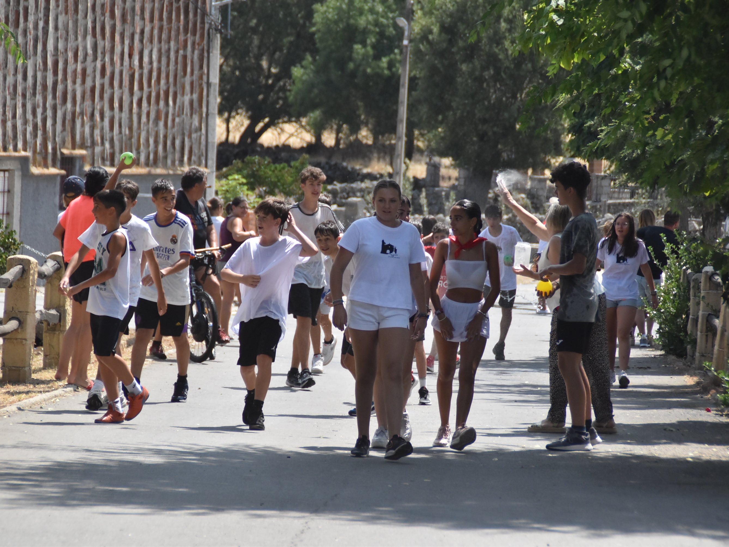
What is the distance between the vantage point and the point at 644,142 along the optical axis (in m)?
14.2

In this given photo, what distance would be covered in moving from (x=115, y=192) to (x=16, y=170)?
2428 centimetres

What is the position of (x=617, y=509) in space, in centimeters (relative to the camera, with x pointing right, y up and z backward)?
(134, -125, -994)

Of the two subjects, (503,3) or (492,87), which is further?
(492,87)

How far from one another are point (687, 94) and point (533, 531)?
3.38 m

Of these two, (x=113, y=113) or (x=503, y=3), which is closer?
(x=503, y=3)

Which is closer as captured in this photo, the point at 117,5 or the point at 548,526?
the point at 548,526

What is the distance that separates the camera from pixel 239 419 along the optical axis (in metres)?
15.3

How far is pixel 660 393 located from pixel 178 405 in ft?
17.4

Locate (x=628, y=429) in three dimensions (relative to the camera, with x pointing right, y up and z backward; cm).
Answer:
(212, -125, -1499)

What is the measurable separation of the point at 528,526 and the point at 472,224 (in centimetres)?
428

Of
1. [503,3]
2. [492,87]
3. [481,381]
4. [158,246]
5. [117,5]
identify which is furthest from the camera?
[492,87]

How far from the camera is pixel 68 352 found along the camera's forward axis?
1688 cm

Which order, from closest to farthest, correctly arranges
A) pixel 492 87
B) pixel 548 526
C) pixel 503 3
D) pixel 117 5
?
pixel 548 526 → pixel 503 3 → pixel 117 5 → pixel 492 87

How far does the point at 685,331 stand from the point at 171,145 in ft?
80.8

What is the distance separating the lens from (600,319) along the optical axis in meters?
14.0

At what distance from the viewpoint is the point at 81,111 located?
4076 cm

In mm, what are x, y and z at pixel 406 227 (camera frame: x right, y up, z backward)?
(284, 311, -12613)

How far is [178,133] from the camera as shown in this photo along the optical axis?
47.1 m

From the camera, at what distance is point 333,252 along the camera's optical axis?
53.1 ft

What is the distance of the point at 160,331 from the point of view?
17202 mm

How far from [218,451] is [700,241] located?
11.5 ft

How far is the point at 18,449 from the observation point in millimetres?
12042
